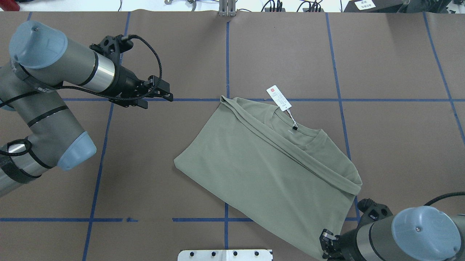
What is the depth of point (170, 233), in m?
0.742
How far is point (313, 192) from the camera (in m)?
0.780
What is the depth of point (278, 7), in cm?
113.3
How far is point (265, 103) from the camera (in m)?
0.890
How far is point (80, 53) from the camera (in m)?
0.450
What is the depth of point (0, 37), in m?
0.980
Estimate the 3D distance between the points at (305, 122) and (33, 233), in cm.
89.5
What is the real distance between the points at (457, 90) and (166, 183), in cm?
108.0
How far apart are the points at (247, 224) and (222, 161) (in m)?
0.204
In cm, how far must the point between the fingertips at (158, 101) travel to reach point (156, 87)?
11.5
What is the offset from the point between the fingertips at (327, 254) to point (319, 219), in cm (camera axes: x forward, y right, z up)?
10.2, 1.6, 5.4
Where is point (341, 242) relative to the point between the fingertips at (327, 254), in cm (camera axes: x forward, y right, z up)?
-11.3, -1.1, 8.0
